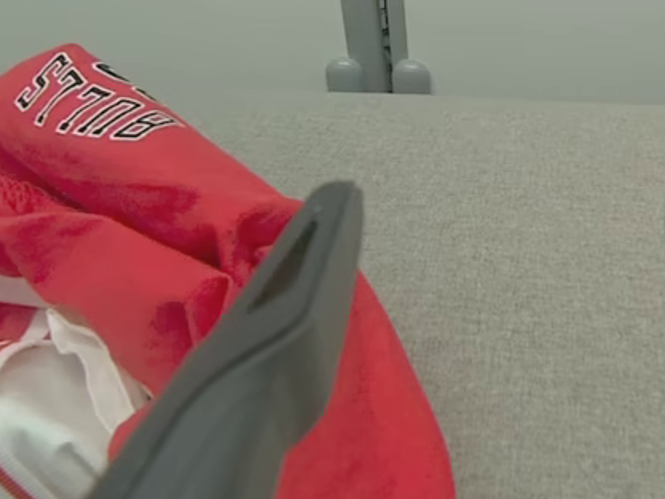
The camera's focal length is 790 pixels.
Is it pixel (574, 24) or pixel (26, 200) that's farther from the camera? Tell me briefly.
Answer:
As for pixel (574, 24) and pixel (26, 200), the farther away is pixel (574, 24).
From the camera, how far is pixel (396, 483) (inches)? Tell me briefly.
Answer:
Relative to the camera, pixel (396, 483) sits at a depth of 8 inches.
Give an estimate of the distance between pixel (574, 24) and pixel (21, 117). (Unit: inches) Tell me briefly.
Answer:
The vector from pixel (574, 24) to pixel (21, 117) has a length of 22 inches.
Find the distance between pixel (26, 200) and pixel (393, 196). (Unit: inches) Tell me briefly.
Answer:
From pixel (26, 200) to pixel (393, 196) it is 6 inches.
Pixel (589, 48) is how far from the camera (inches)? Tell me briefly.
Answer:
The range from the camera to pixel (589, 48) is 28 inches.
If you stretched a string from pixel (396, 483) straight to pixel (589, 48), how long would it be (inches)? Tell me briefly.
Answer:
Taking depth into account, pixel (396, 483) and pixel (589, 48) are 23 inches apart.
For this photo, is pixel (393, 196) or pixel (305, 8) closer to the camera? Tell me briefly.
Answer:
Between pixel (393, 196) and pixel (305, 8), the one closer to the camera is pixel (393, 196).
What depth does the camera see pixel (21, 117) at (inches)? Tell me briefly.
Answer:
Seen from the camera, pixel (21, 117) lies at a depth of 11 inches.
